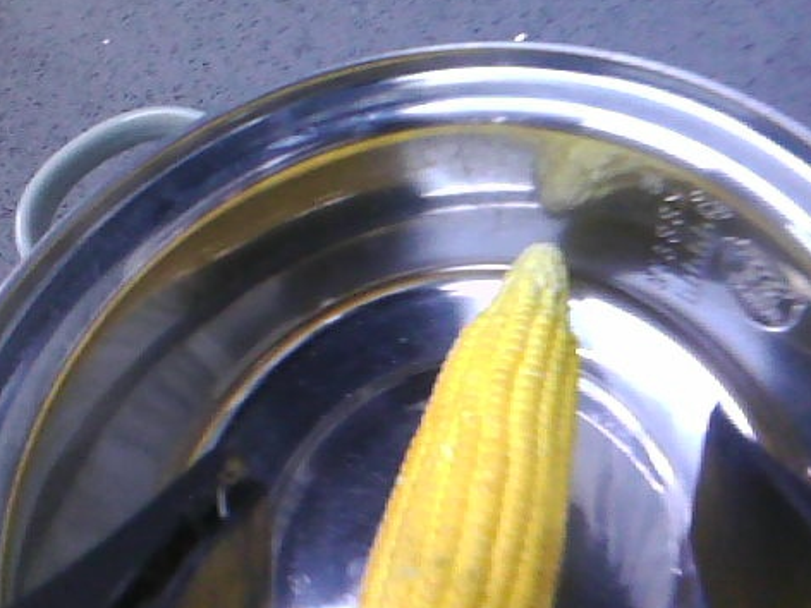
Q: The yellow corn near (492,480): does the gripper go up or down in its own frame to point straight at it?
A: down
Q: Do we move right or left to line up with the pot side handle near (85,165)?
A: left
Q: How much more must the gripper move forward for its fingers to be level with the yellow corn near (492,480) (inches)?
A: 3.2 inches
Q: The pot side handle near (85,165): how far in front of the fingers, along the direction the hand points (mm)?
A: 156 millimeters
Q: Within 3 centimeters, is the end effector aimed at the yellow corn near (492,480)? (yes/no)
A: no
